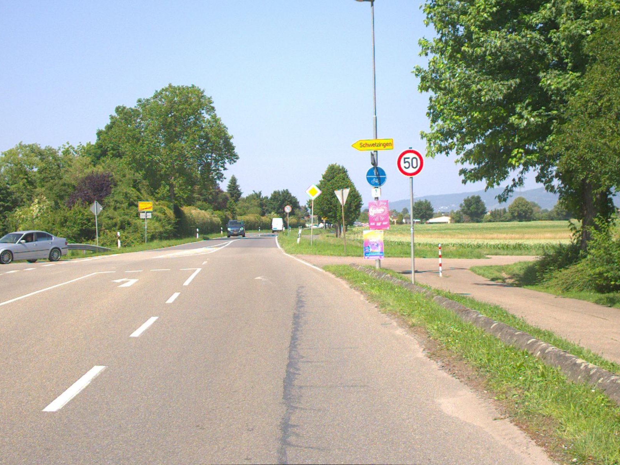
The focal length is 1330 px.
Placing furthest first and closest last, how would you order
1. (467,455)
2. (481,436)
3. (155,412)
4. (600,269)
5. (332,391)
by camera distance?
(600,269)
(332,391)
(155,412)
(481,436)
(467,455)

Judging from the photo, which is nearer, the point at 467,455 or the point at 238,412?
the point at 467,455

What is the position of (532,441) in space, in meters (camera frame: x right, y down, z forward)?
(1.47, 1.37, 8.76)

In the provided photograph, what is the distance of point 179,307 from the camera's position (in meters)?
20.4

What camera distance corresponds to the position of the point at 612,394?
980 cm

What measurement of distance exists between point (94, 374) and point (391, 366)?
113 inches

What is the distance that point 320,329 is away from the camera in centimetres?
1697

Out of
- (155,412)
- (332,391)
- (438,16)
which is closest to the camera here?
(155,412)

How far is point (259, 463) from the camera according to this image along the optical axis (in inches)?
317

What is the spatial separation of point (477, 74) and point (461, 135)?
2.22 metres

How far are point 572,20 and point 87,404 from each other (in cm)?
2195

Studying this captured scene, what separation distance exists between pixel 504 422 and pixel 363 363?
12.4 feet

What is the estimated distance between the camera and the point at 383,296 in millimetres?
22842

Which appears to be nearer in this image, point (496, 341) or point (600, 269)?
point (496, 341)

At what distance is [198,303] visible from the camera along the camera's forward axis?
21.3m

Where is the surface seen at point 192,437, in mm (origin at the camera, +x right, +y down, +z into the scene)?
(-789, 1360, 8867)

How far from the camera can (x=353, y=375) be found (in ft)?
40.5

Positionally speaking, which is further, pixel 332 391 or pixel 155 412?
pixel 332 391

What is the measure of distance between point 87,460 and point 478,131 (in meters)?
26.3

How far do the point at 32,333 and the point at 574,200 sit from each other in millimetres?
20322

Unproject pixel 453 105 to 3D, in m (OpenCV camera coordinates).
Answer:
(3.50, -3.09, 32.43)

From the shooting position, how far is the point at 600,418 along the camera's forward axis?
883 centimetres

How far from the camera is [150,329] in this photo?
16803 mm
